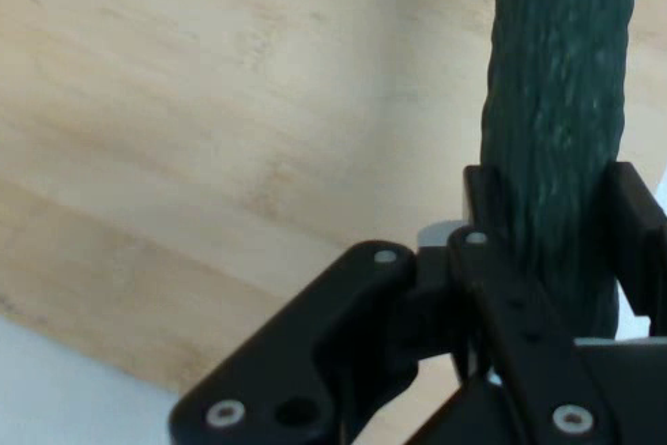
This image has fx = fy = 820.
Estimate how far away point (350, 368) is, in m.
0.129
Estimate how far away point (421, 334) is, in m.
0.145
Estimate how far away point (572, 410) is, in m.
0.095
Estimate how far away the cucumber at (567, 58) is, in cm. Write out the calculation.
True span ≈ 3.2 cm
Edge pixels: (491, 52), (625, 63)
Apparent span = √((625 − 491)² + (63 − 52)²) = 134 px
Distance = focal length × true span ÷ apparent span = 820 × 3.2 ÷ 134 = 19.6 cm
